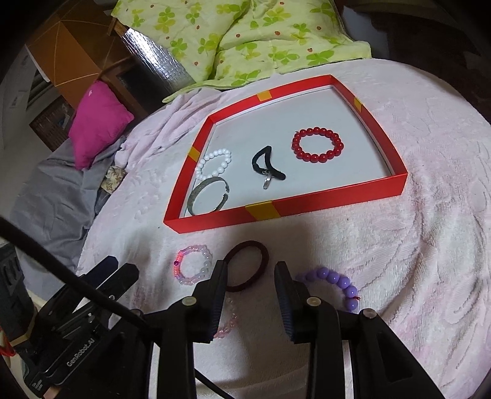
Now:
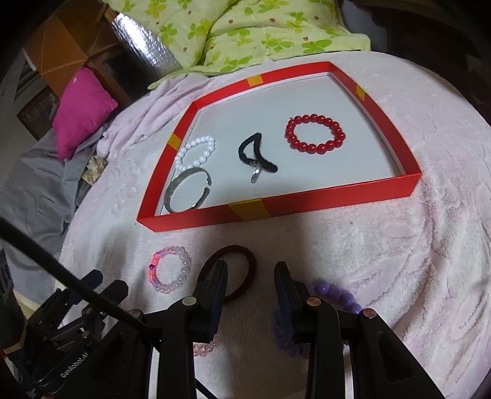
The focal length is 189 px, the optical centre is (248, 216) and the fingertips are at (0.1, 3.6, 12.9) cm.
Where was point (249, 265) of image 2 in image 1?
[262, 256]
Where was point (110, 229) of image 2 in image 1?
[134, 233]
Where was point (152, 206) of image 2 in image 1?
[177, 211]
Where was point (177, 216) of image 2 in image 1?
[199, 218]
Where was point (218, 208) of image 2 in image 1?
[235, 210]
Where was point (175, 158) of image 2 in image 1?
[195, 169]
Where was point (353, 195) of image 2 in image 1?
[350, 195]
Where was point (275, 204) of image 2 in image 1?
[284, 205]
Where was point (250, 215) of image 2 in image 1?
[263, 216]
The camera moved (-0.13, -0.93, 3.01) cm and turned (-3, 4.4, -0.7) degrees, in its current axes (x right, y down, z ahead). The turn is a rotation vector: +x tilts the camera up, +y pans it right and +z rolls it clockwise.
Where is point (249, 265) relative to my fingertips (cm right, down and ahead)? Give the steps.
Same point in image 1: (262, 256)
Lens distortion: small
Corrected for the turn = (262, 256) rotated by (3, -4.4, 0.7) degrees = (247, 246)
Disparity in y = 246 − 265 = -19 px
Pixels from centre = 246 − 216 = 30 px
Depth = (focal length × move down − pixels from centre × move ahead) / disparity = (189 × (-0.93) − 30 × 3.01) / (-19) = (-175.77 − 90.3) / (-19) = -266.07 / (-19) = 14.0 cm
Right of the camera = (x − centre x) × depth / focal length = (249 − 248) × 14.0 / 189 = 0.1 cm
Down from the camera = (y − centre y) × depth / focal length = (265 − 216) × 14.0 / 189 = 3.6 cm
From the fingertips = (right, down, depth) − fingertips = (0.1, 3.6, 14.0) − (0.1, 3.6, 12.9) = (0.0, 0.0, 1.1) cm
Is that point where the fingertips would close? maybe
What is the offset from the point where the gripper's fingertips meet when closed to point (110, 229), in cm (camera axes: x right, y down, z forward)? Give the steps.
Same point in image 1: (134, 233)
Lens distortion: too large to triangulate
Estimated depth ≈ 25.7 cm
Right of the camera ≈ -23.4 cm
Down from the camera ≈ 2.2 cm
From the fingertips = (right, down, depth) − fingertips = (-23.4, 2.2, 25.7) − (0.1, 3.6, 12.9) = (-23.5, -1.4, 12.8) cm
Is that point where the fingertips would close? no
